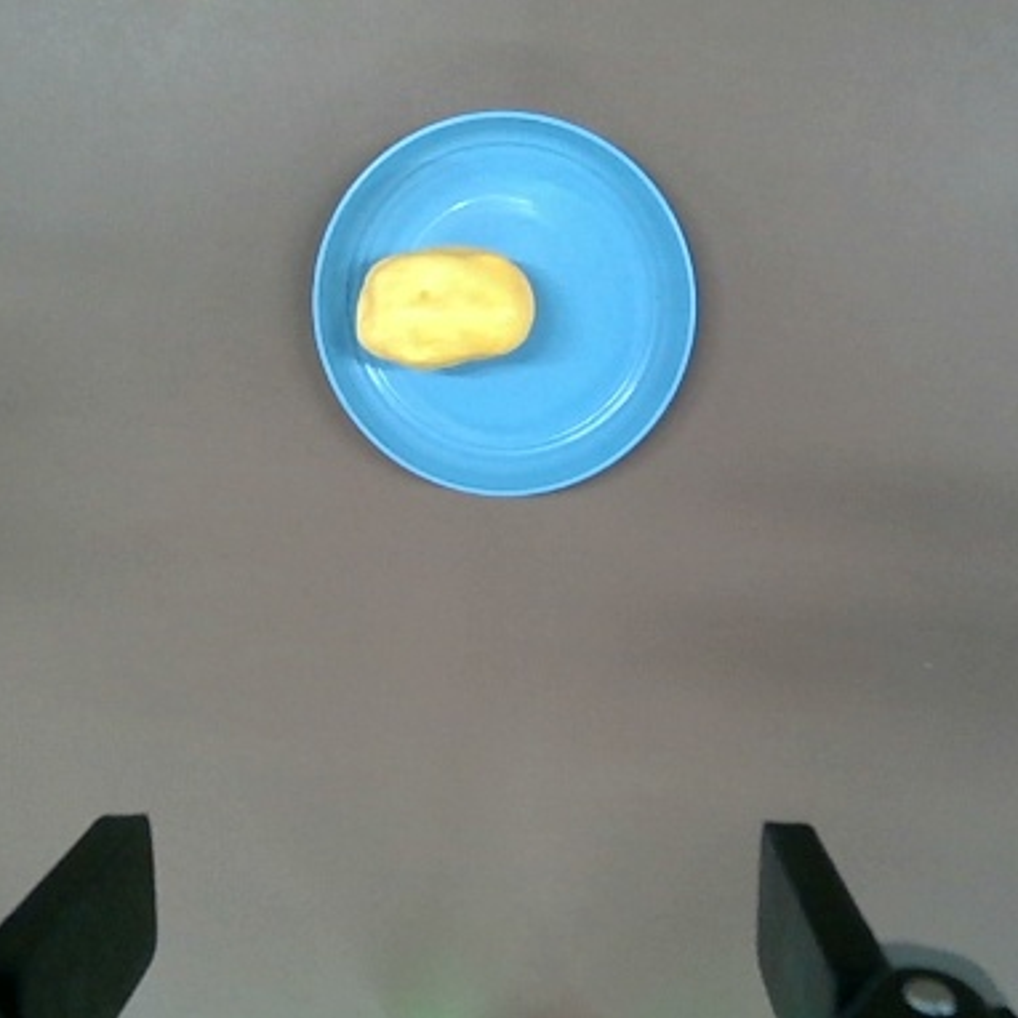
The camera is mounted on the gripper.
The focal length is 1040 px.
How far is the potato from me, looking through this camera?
~0.506 meters

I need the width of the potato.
~0.059 meters

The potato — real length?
~0.089 meters

